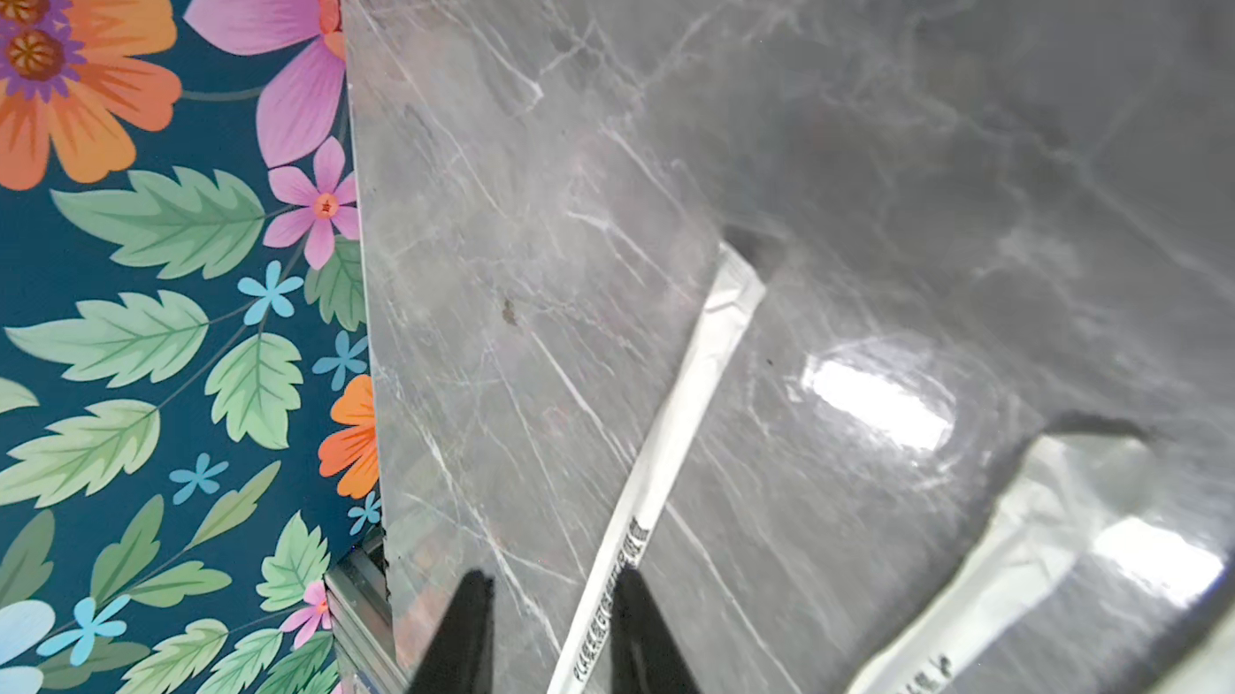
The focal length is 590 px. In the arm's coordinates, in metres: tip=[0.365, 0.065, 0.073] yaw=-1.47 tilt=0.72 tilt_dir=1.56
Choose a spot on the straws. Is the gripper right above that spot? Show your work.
Straws: at (668, 438)
Where the gripper would land: (727, 418)
Error right in the picture ≈ -0.015 m
Error up in the picture ≈ -0.014 m
Picture right, in the arm's axes = (cos(yaw), sin(yaw)) = (cos(-1.47), sin(-1.47)) = (0.101, -0.995)
Picture up, in the arm's axes = (-sin(yaw), cos(yaw)) = (0.995, 0.101)
Move = error right × picture right + error up × picture up = -0.015 × (0.101, -0.995) + (-0.014) × (0.995, 0.101) = (-0.015, 0.014) m
Target = tip + move = (0.365, 0.065) + (-0.015, 0.014) = (0.350, 0.079) m
Distance to move = √((-0.015)² + 0.014²) = 0.021 m
Lined up (within 0.02 m)? 0.021 ≥ 0.02, so no
